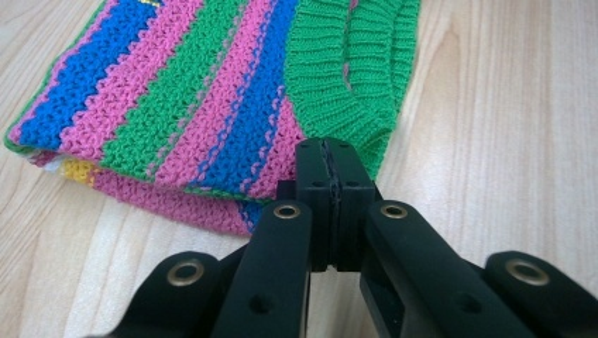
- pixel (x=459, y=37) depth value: 13.4 centimeters.
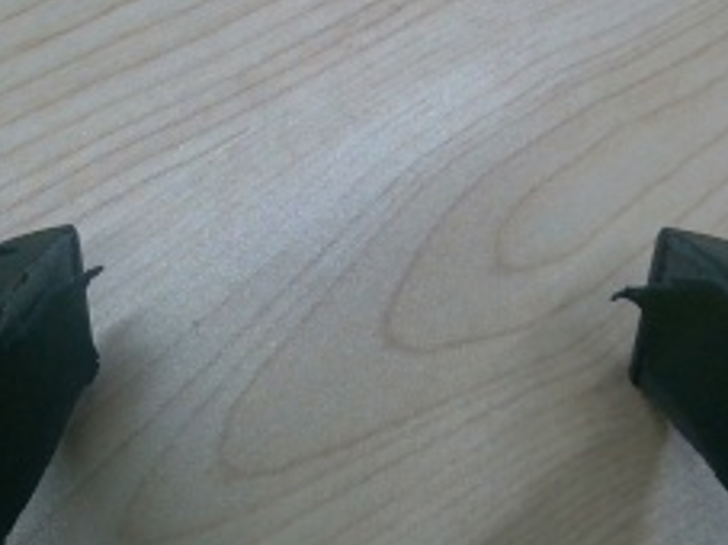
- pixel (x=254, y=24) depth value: 12.9 centimeters.
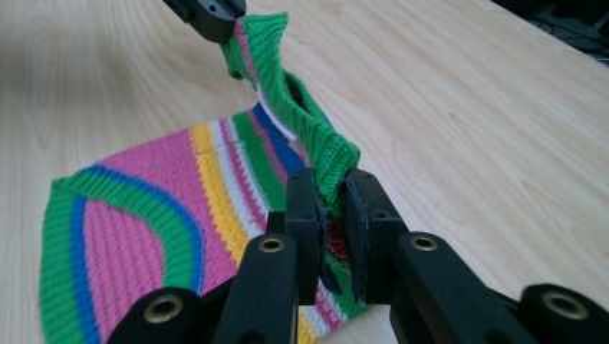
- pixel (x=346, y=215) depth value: 9.4 centimeters.
